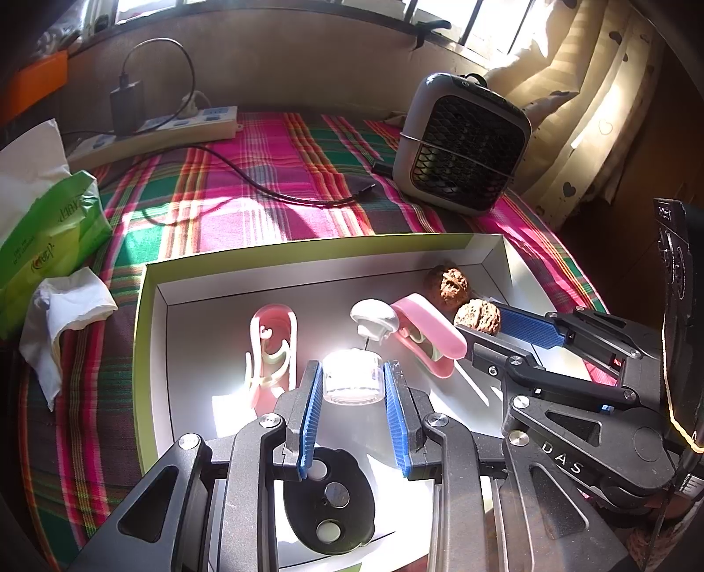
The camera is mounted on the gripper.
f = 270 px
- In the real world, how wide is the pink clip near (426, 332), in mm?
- 25 mm
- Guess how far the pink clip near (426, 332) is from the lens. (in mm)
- 131 mm
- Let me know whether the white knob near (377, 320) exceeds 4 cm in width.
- no
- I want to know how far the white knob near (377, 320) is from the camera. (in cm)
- 13.0 cm
